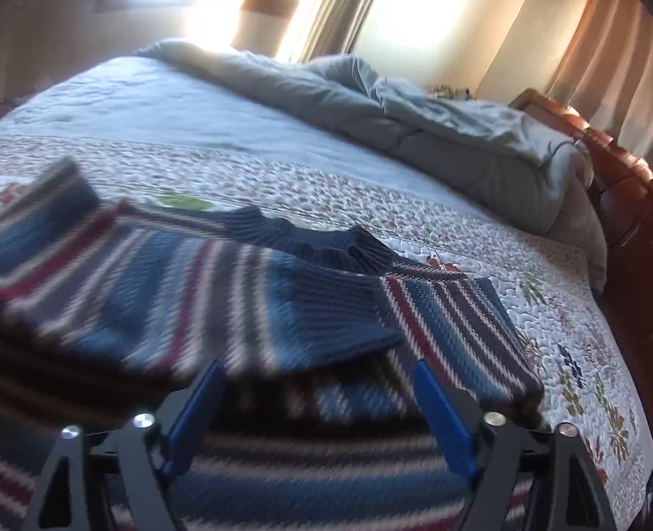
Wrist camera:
Answer this for the image: the bed at pixel (x=179, y=122) closer to the camera than the surface at (x=469, y=363)? Write 1 for yes and 0 for no. If it isn't there, say 'can't see it'. Answer: 0
The sleeve at pixel (x=170, y=293) is how far from the camera in cm? If it isn't there, say 'can't see it'. Answer: Around 16.6 centimetres
